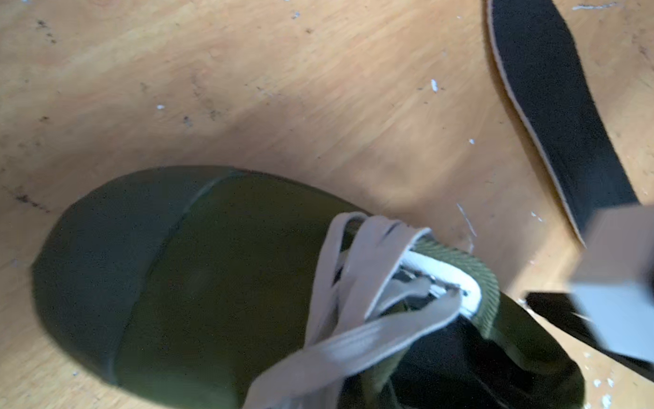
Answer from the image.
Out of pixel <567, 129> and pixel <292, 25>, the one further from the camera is pixel <567, 129>.
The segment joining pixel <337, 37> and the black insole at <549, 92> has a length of 16.9 cm.
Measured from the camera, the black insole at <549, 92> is 22.9 cm away.
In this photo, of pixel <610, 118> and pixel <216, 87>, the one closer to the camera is pixel <216, 87>.
